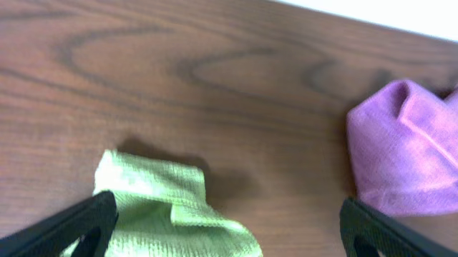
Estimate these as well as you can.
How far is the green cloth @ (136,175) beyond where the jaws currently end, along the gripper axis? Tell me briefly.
2.8 inches ahead.
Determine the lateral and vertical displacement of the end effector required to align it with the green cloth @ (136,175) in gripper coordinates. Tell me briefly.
Shift 2.7 inches left and 1.3 inches down.
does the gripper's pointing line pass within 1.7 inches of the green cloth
No.
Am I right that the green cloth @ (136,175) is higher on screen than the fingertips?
Yes.
